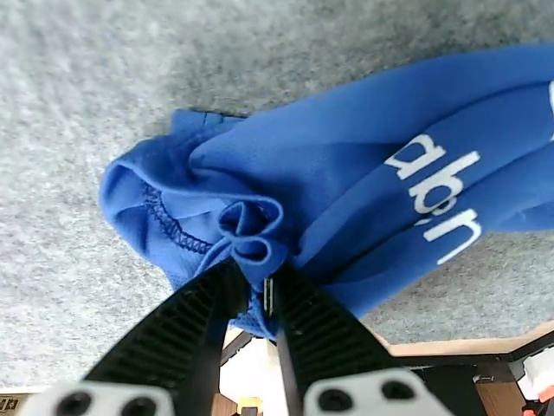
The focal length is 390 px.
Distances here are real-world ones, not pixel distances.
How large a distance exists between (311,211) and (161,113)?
67 mm

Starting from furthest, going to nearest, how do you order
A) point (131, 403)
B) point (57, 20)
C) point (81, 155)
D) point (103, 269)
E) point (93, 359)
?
1. point (93, 359)
2. point (103, 269)
3. point (81, 155)
4. point (57, 20)
5. point (131, 403)

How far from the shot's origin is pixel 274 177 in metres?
0.143

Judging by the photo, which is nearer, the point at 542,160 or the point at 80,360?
the point at 542,160

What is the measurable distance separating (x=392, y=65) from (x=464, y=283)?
15.5 cm

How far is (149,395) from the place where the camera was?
7.3 cm

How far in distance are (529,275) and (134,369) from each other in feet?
0.791

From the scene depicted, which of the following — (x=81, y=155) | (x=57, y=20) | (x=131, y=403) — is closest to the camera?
(x=131, y=403)

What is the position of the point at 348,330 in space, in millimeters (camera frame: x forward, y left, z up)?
(96, -20, -31)

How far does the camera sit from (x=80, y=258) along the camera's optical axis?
0.637 ft

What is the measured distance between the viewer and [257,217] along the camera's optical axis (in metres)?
0.130

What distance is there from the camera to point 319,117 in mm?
134

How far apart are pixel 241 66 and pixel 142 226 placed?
0.230 feet

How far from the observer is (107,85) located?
137mm

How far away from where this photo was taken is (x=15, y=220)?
17.4 cm

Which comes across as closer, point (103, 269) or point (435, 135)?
point (435, 135)

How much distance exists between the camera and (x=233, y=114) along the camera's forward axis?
14.9 centimetres

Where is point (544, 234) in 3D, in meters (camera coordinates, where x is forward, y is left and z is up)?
(0.211, -0.149, -0.016)

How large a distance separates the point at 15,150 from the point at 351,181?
0.419ft

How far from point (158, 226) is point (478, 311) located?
0.220 meters

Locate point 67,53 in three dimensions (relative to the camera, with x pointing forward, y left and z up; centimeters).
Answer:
(12.8, 6.5, 4.9)

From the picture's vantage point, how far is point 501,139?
0.429 ft
